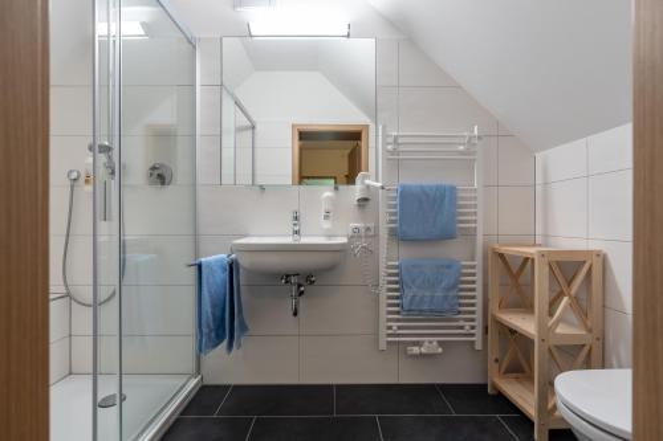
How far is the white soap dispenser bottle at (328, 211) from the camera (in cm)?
191.0
